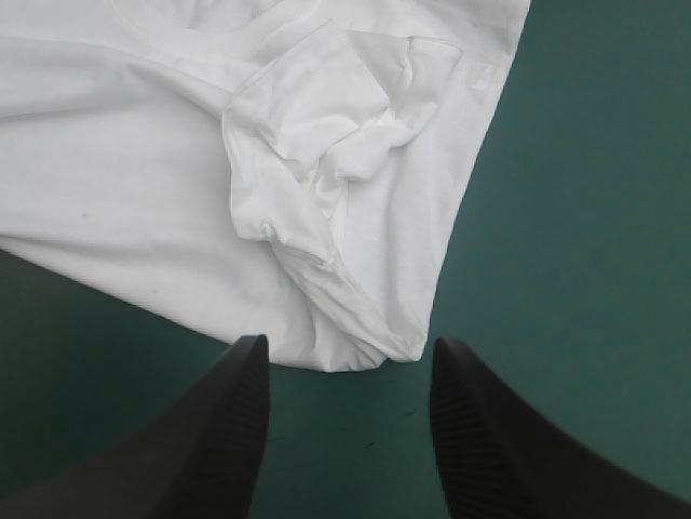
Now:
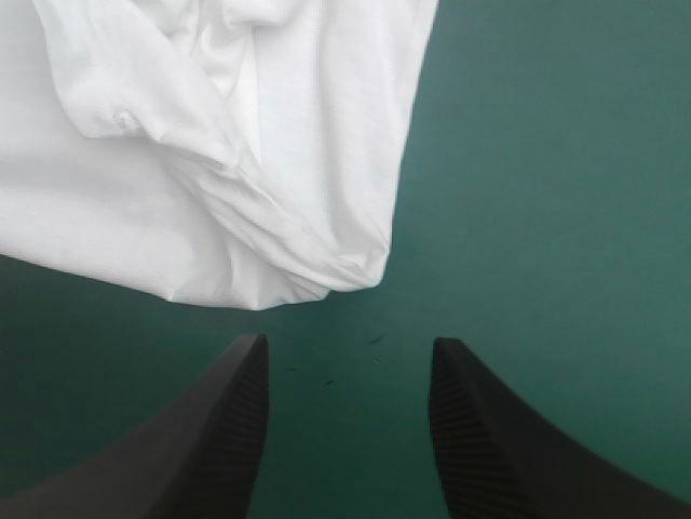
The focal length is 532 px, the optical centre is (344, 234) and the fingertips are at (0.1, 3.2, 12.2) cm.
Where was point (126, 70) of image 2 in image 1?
[271, 199]
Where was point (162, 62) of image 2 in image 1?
[293, 196]
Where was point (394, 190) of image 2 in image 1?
[432, 298]
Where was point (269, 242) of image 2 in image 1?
[347, 316]
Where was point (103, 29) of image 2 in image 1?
[261, 174]
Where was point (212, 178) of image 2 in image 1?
[313, 271]
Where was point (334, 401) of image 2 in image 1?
[374, 459]
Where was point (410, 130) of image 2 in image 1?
[446, 257]
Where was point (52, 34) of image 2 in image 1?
[234, 174]
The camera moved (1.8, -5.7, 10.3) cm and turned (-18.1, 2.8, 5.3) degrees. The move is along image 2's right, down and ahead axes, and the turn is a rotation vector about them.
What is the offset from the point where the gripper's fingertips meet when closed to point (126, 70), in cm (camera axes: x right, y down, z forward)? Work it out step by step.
Same point in image 1: (271, 199)
Lens distortion: small
Corrected for the turn = (271, 199) rotated by (18.1, -2.8, -5.3) degrees = (226, 29)
Shift in x = 226 - 126 = 100 px
Pixels from centre = 226 - 344 = -118 px
Depth = (focal length * move right - pixels from centre * move ahead) / shift = (532 * 1.8 - (-118) * 10.3) / 100 = (957.6 - (-1215.4)) / 100 = 2173 / 100 = 21.7 cm
Right of the camera ~ -8.8 cm
Down from the camera ~ -6.6 cm
Offset = (right, down, depth) - fingertips = (-8.8, -6.6, 21.7) - (0.1, 3.2, 12.2) = (-8.9, -9.8, 9.5) cm
Between the fingers? no
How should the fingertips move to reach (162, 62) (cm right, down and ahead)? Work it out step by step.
Same point in image 1: (293, 196)
Lens distortion: small
Corrected for the turn = (293, 196) rotated by (18.1, -2.8, -5.3) degrees = (250, 23)
Shift in x = 250 - 162 = 88 px
Pixels from centre = 250 - 344 = -94 px
Depth = (focal length * move right - pixels from centre * move ahead) / shift = (532 * 1.8 - (-94) * 10.3) / 88 = (957.6 - (-968.2)) / 88 = 1925.8 / 88 = 21.9 cm
Right of the camera = (x - centre x) * depth / focal length = (162 - 344) * 21.9 / 532 = -7.5 cm
Down from the camera = (y - centre y) * depth / focal length = (62 - 234) * 21.9 / 532 = -7.1 cm
Offset = (right, down, depth) - fingertips = (-7.5, -7.1, 21.9) - (0.1, 3.2, 12.2) = (-7.6, -10.3, 9.7) cm
Between the fingers? no
